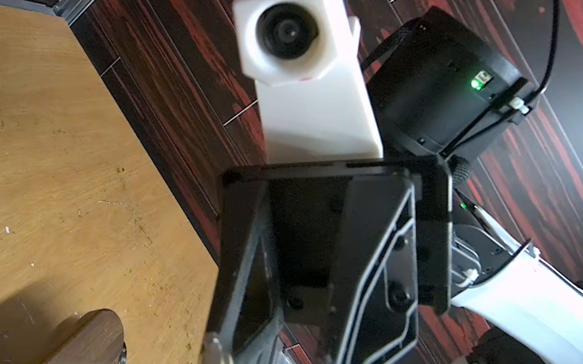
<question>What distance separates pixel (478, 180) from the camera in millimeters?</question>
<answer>Roughly 714 mm</answer>
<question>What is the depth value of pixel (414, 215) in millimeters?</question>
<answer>Roughly 150 mm</answer>
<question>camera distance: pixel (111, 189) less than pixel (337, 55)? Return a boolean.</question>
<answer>False</answer>
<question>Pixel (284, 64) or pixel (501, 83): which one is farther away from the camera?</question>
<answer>Pixel (501, 83)</answer>
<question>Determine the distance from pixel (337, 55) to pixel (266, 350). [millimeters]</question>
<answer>Roughly 102 mm</answer>
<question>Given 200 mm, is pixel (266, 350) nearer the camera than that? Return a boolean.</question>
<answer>True</answer>
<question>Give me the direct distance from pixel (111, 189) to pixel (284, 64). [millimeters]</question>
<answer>Roughly 520 mm</answer>
